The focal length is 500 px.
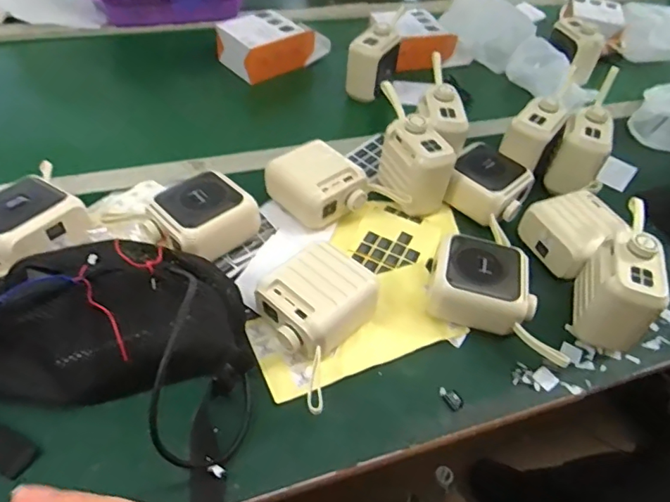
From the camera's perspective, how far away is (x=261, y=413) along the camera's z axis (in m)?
0.429

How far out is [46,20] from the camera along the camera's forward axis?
2.943ft

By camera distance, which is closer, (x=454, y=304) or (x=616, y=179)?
(x=454, y=304)

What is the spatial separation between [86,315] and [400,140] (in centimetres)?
37.7

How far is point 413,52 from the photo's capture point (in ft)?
2.760

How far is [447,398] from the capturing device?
453mm

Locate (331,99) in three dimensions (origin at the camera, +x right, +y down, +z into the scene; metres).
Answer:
(-0.007, -0.264, 0.867)

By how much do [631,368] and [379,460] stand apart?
27.1 centimetres

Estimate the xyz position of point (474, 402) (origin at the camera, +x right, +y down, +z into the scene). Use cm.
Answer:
(12.7, 13.8, 45.3)

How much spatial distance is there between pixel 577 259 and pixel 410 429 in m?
0.259

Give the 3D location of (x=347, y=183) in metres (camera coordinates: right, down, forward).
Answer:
(0.014, -0.075, 0.558)

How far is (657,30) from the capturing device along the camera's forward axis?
92.9cm

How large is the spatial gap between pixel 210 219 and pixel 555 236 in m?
0.369

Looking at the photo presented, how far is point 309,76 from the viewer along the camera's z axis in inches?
34.02

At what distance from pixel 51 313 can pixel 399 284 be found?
1.063ft

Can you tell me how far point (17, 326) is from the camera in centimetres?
40.3

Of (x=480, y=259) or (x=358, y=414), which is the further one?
(x=480, y=259)

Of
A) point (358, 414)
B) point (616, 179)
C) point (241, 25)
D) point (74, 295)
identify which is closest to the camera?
point (74, 295)

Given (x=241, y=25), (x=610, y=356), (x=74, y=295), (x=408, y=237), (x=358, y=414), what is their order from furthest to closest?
(x=241, y=25)
(x=408, y=237)
(x=610, y=356)
(x=358, y=414)
(x=74, y=295)

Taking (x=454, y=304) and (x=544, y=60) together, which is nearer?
(x=454, y=304)

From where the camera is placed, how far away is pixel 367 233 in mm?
581

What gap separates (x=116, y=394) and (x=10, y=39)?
71.7 centimetres

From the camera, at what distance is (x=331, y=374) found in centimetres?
44.9
